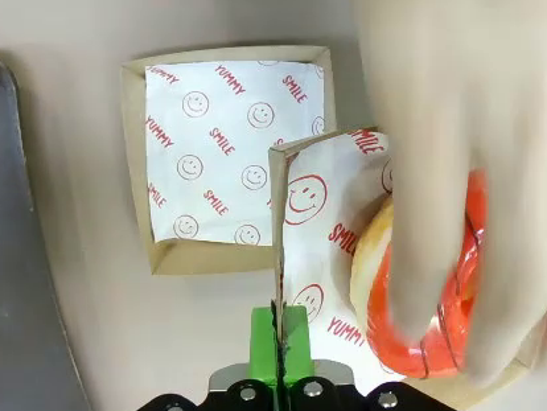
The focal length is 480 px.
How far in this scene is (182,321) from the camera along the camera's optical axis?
1.196 ft

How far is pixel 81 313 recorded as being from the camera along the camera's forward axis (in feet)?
1.174

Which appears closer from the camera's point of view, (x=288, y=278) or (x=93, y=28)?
(x=288, y=278)

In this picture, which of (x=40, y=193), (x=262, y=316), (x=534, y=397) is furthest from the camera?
(x=534, y=397)

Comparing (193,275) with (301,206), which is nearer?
(301,206)

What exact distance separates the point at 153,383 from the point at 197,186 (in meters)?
0.180

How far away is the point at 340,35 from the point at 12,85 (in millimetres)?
225

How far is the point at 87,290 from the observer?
0.352 metres

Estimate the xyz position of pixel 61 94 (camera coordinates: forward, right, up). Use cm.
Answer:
(30.6, -14.9, 7.6)

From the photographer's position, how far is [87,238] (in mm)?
339

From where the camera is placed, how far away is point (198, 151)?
1.061 feet

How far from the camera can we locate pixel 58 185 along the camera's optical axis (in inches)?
12.83

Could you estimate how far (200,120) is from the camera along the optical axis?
0.317 metres

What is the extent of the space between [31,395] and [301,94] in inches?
13.92

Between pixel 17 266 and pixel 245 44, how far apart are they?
24.1 centimetres

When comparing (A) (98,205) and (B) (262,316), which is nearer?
(B) (262,316)

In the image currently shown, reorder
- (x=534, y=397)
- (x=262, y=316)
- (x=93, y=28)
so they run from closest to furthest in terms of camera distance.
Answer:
(x=262, y=316) < (x=93, y=28) < (x=534, y=397)

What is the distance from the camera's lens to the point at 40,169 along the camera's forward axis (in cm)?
32.1

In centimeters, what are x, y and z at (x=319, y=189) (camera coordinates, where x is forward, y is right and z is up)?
(14.4, 1.4, 0.5)

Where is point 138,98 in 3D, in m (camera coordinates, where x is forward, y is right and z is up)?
(0.308, -0.092, 0.071)

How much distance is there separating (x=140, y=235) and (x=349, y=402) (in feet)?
0.876

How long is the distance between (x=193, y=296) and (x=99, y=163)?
0.122 meters

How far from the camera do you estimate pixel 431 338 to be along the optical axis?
0.164 metres
